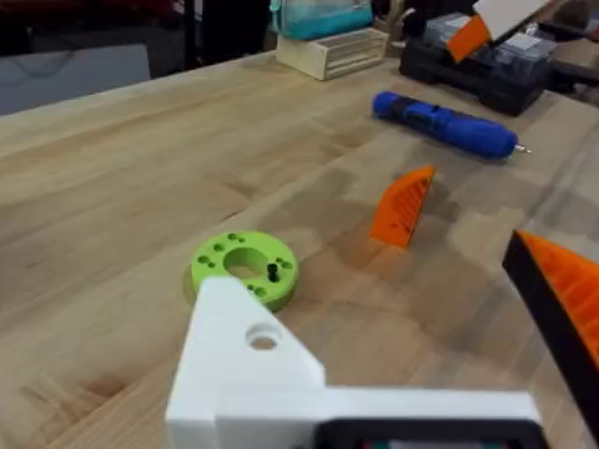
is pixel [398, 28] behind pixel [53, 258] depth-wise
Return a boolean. True
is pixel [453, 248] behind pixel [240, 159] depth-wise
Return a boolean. False
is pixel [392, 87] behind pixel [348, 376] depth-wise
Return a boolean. True
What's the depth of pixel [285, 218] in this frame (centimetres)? 46.5 cm
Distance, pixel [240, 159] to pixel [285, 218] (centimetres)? 11.9 cm
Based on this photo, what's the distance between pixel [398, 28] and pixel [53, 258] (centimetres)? 79.4 cm
